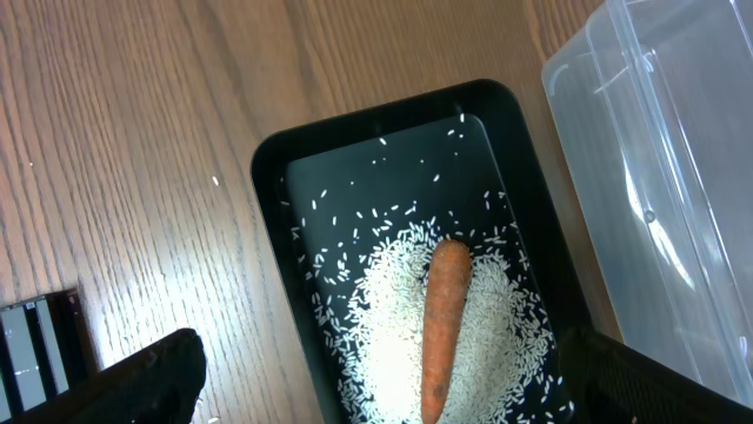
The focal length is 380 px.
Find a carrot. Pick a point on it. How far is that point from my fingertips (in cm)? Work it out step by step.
Where the fingertips would meet: pixel (375, 348), depth ≈ 9.5 cm
Carrot: pixel (451, 259), depth ≈ 25.9 cm
Ahead = object depth − fingertip depth = 25.9 − 9.5 = 16.4 cm
Right of the fingertips ≈ 4.9 cm
Down from the fingertips ≈ -0.2 cm
Distance = √(ahead² + right² + down²) = √(16.4² + 4.9² + (-0.2)²) = 17.1 cm
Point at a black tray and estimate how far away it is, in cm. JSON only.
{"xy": [318, 157], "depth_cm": 28.0}
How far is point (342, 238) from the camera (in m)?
0.28
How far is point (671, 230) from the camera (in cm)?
21.6
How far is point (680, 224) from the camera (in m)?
0.21
